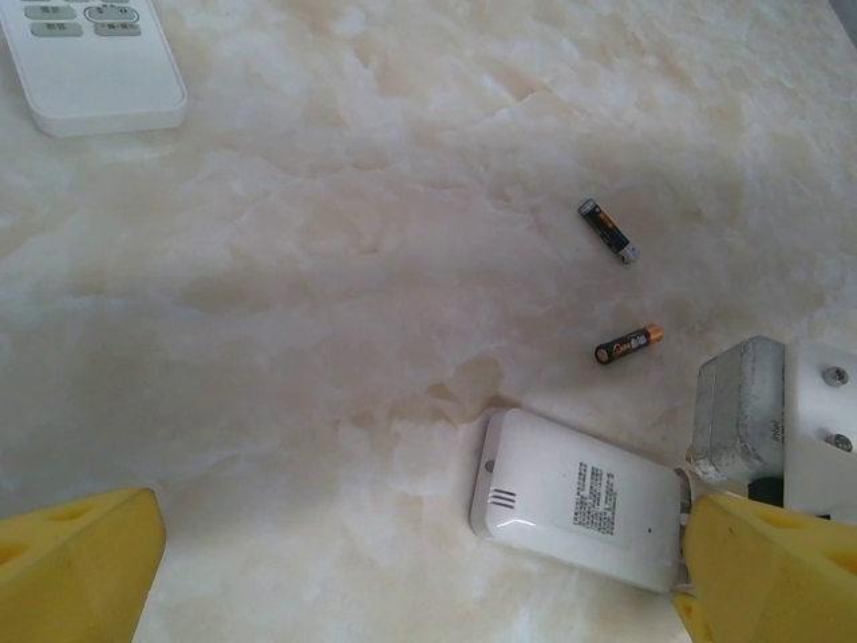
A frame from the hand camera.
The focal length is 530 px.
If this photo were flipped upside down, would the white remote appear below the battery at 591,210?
yes
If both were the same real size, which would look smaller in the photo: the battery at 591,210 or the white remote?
the battery
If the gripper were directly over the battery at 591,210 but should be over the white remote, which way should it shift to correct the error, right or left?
left
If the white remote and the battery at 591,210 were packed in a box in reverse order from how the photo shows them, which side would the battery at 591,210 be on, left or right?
left
